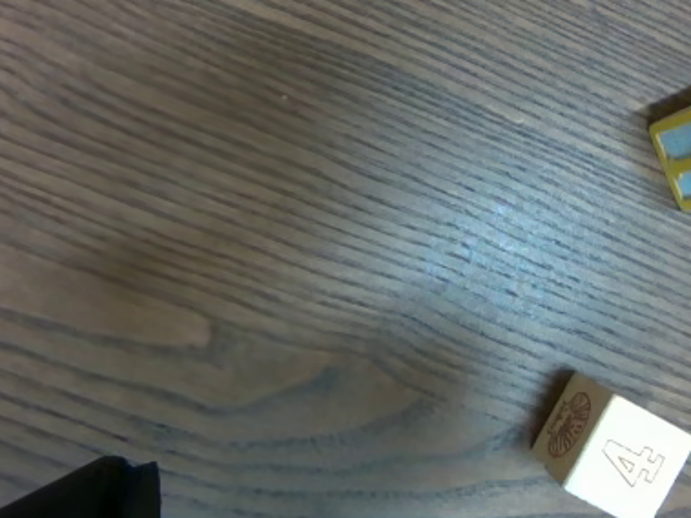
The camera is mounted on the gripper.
the pale block seen at (x=611, y=449) width	3.8 centimeters
camera range to the pale block seen at (x=611, y=449)	16.2 centimeters
